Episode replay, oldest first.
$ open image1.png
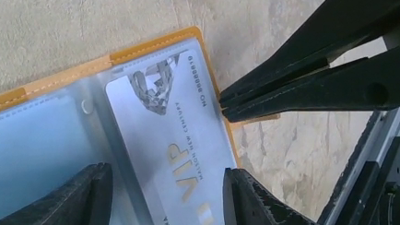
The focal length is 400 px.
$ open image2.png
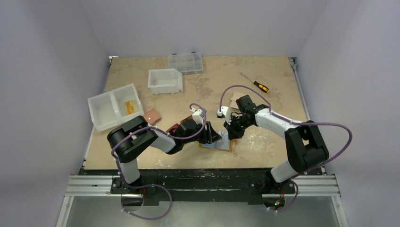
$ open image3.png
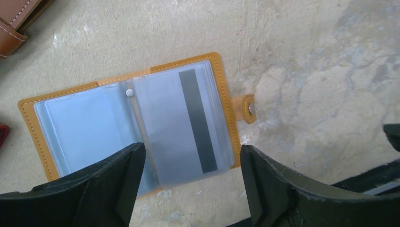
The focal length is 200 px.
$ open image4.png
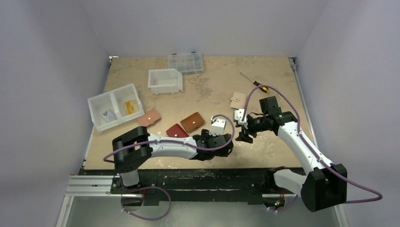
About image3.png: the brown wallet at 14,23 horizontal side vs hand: left
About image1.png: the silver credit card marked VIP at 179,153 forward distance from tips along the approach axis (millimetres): 23
